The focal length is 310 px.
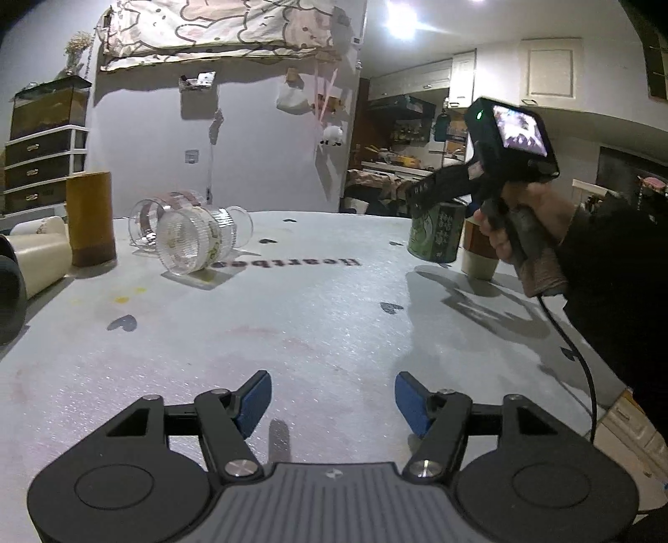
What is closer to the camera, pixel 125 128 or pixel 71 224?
pixel 71 224

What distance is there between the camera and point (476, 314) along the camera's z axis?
327 millimetres

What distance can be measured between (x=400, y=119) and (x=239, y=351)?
3.797 metres

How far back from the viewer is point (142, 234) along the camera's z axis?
396mm

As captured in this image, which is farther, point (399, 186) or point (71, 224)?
point (399, 186)

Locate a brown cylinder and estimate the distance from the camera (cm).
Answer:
(91, 217), 30.0 cm

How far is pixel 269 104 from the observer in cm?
106.3

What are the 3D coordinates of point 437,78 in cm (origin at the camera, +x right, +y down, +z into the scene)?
(88.8, -193.7, 202.9)

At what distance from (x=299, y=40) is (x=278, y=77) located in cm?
19.2

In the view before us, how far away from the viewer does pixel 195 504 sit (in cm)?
4.6

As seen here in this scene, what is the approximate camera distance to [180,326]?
0.236 meters

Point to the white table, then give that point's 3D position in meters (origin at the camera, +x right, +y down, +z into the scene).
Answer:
[334,313], at (0.001, 0.008, 0.289)

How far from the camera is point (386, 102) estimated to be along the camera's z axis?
277.1 centimetres

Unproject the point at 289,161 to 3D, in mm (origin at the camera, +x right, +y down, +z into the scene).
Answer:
(-186, -611, 1216)

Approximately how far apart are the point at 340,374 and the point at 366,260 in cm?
26.8

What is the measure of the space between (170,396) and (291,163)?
4.092 feet

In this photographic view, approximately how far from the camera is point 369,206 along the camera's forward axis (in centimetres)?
149.9

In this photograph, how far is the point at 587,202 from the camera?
122.0cm

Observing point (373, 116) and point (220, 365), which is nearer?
point (220, 365)
